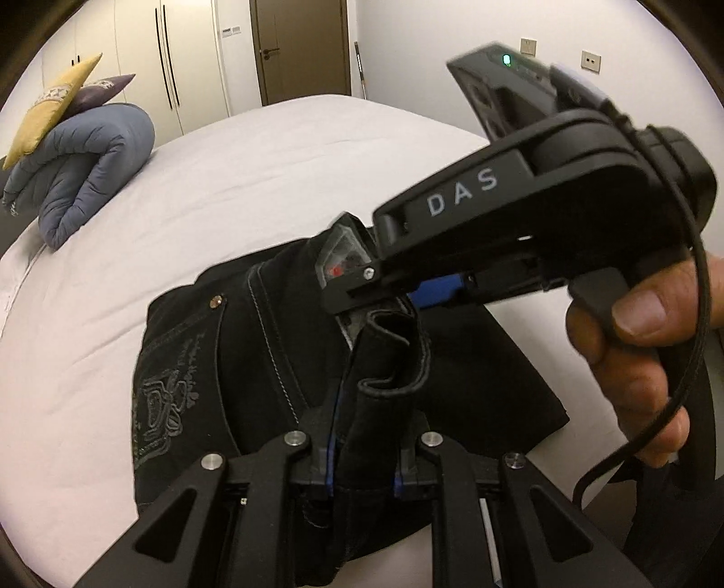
Prompt: Find the white bed and give the pixel. (Use "N/A" if it's out of view.)
Response: (226, 190)

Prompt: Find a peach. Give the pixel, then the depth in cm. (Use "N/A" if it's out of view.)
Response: N/A

